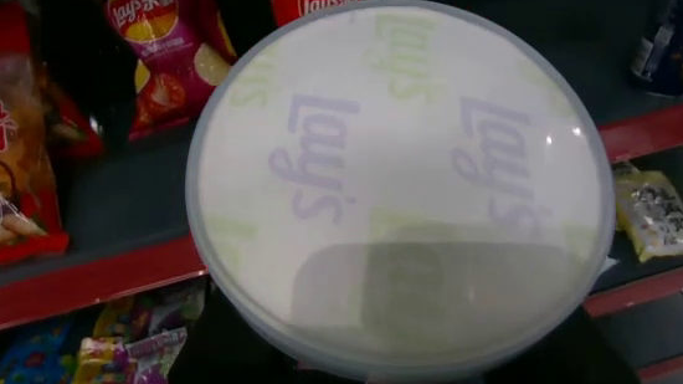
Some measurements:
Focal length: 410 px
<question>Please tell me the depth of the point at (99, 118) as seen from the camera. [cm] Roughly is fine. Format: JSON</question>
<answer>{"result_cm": 49}</answer>
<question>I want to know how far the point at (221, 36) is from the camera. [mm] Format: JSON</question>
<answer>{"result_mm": 480}</answer>
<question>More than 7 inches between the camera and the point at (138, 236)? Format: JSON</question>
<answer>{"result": true}</answer>
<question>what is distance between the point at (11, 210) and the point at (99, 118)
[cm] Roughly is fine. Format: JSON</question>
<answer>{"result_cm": 18}</answer>
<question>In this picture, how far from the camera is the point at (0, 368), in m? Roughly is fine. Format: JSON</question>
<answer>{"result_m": 0.72}</answer>
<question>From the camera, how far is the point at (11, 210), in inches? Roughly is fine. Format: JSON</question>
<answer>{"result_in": 14}</answer>
